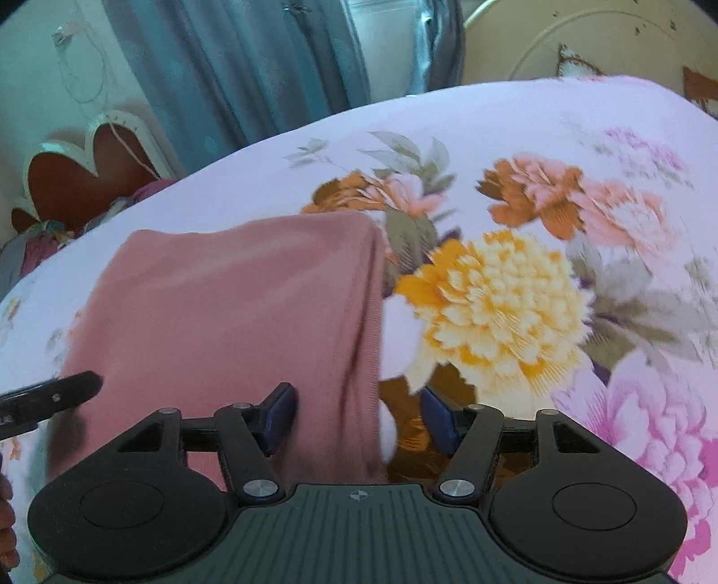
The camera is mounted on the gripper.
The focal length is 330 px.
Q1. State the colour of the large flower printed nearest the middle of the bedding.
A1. Yellow

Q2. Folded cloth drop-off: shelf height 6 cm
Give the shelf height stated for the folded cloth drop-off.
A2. 6 cm

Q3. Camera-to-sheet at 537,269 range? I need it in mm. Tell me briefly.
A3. Around 183 mm.

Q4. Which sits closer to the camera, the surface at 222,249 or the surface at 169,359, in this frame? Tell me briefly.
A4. The surface at 169,359 is nearer the lens.

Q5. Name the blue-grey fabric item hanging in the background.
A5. A curtain

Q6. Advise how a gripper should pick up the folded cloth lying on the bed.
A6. Pinch all the layers together at the folded edge and lift slowly so it stays folded.

